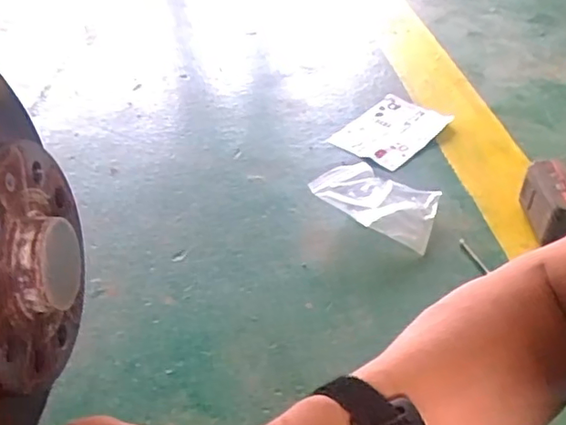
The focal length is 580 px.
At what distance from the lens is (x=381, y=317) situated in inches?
28.06

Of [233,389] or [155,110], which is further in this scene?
[155,110]

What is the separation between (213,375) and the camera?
0.659 m

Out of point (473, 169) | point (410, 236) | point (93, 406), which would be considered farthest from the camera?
point (473, 169)

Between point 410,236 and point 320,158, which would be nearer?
point 410,236

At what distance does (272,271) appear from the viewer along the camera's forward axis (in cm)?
77.3

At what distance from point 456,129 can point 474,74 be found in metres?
0.201

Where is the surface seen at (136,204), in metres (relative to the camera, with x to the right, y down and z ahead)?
(-0.222, -0.012, 0.881)

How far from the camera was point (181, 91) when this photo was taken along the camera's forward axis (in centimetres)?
112.8

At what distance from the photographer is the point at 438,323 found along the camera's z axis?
332 millimetres

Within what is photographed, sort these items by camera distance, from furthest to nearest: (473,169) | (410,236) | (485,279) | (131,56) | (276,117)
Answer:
(131,56) → (276,117) → (473,169) → (410,236) → (485,279)

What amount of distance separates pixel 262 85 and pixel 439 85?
1.103ft

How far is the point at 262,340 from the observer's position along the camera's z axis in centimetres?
69.1

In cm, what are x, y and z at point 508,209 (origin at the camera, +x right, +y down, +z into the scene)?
(32.2, -0.5, 83.9)

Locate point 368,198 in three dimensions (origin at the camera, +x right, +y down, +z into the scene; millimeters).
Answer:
(123, -20, 843)

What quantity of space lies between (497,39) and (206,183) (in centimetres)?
72.6

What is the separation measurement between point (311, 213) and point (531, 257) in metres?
0.521

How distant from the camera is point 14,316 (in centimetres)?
31.6

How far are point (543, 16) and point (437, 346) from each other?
3.977ft

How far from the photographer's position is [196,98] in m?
1.106

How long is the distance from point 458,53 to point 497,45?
3.42 inches

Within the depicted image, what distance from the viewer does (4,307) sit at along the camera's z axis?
0.307 m

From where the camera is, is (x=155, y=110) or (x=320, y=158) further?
(x=155, y=110)
